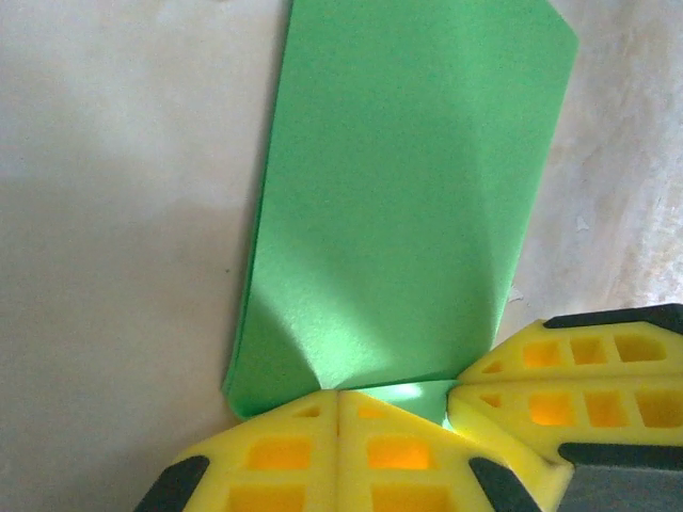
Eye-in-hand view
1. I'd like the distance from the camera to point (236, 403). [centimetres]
7.7 cm
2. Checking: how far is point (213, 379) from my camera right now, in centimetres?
7.3 cm
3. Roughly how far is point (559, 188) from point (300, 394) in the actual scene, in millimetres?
118 mm
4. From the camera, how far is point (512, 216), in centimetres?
12.8 cm
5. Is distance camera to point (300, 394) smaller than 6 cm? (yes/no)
no
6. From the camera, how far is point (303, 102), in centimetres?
7.1 cm
